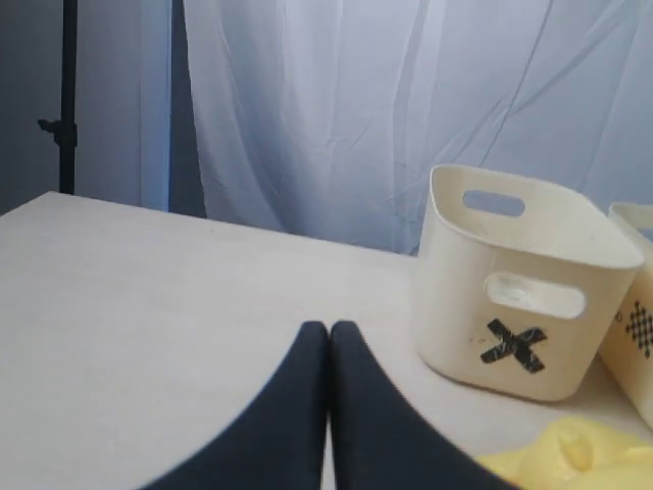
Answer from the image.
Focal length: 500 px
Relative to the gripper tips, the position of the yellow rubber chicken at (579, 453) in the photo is lower.
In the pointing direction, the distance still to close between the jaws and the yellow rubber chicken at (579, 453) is 5.5 in.
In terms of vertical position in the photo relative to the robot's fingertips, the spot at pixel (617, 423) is further down.
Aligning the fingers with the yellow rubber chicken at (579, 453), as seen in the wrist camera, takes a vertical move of 6.6 in down.
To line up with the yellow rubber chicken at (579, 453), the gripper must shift right.
